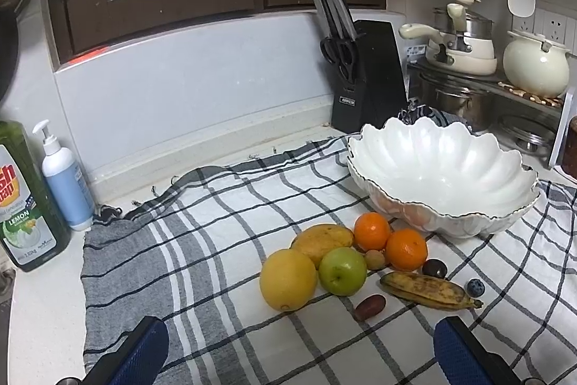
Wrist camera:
Width across the lemon, please. Give it in metres. Just the number.
0.054
Width across the green apple, please. Give it in metres. Just the number.
0.047
